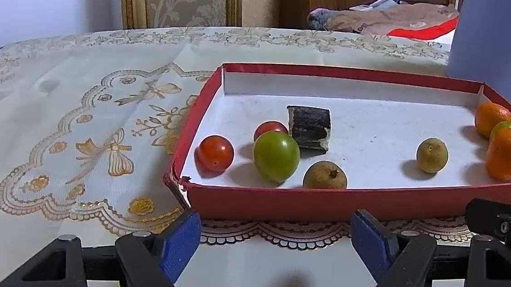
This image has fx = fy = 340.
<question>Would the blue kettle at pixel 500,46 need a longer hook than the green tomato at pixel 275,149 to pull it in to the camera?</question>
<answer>yes</answer>
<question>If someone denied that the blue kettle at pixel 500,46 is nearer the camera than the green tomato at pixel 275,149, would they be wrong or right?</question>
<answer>right</answer>
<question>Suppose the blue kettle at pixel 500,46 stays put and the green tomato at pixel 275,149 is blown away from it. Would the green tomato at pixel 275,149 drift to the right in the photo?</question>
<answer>no</answer>
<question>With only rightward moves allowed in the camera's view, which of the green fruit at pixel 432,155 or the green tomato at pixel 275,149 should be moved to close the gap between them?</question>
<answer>the green tomato</answer>
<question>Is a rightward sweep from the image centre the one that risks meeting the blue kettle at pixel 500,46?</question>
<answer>yes</answer>
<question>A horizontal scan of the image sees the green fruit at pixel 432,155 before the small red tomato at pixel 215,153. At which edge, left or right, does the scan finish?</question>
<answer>left</answer>
